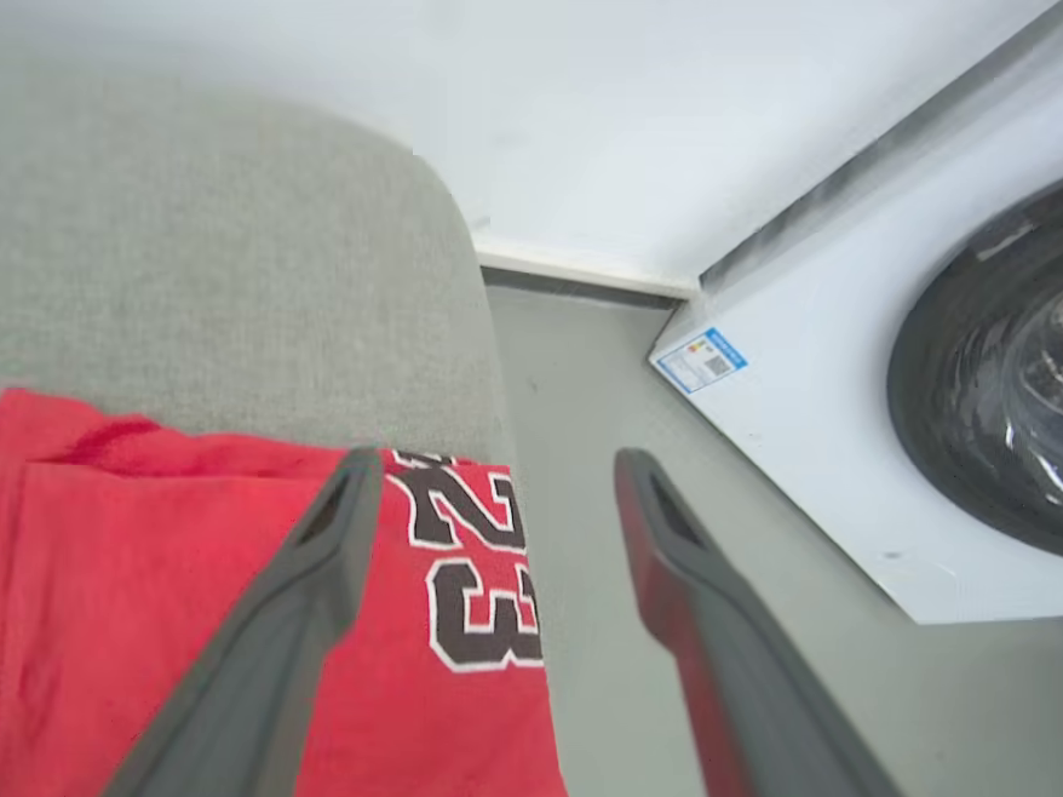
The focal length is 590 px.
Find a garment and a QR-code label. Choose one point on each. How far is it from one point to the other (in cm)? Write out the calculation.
Garment: at (121, 519), depth ~ 17.6 cm
QR-code label: at (702, 361), depth ~ 72.7 cm
Gap across the image ~ 39.3 cm
Depth gap = 72.7 - 17.6 = 55.1 cm
Distance = sqrt(gap across the image**2 + depth gap**2) = sqrt(39.3**2 + 55.1**2) = 67.7 cm
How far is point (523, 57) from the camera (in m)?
0.481
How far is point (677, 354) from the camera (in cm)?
73.5
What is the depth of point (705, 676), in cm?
7.0
